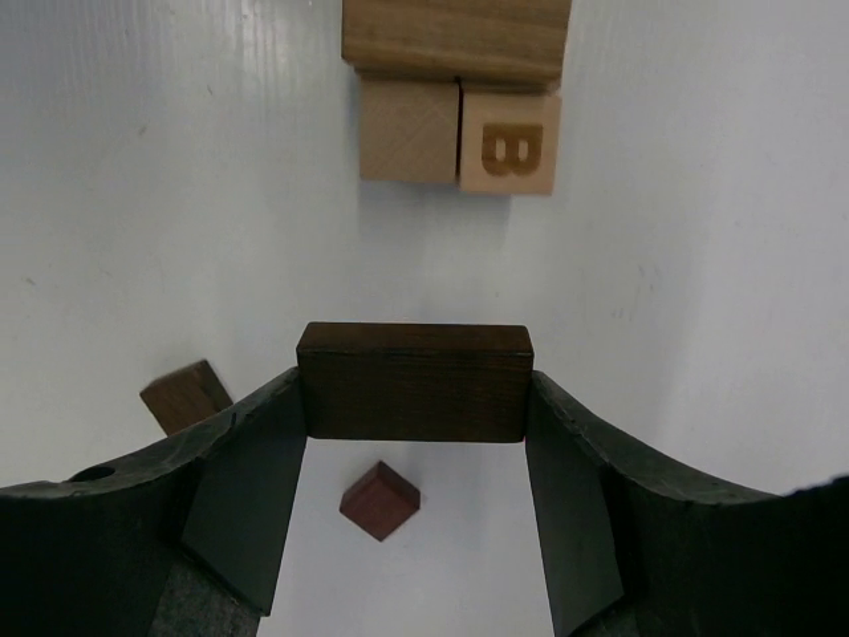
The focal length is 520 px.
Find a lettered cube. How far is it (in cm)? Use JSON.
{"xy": [510, 149], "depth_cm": 16.2}
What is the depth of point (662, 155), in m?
0.220
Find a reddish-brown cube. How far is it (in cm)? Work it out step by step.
Location: (380, 500)
Opposite edges: (357, 525), (403, 479)
Apparent span = sqrt((403 - 357)**2 + (525 - 479)**2) = 65 px
Physical span ~ 3.2 cm
Distance from the camera = focal length * physical span / apparent span = 520 * 3.2 / 65 = 25.6 cm
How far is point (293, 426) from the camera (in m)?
0.131
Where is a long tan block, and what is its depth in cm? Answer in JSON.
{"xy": [455, 37], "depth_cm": 13.9}
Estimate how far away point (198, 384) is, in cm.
23.7
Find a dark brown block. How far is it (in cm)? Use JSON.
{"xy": [414, 382], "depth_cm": 13.2}
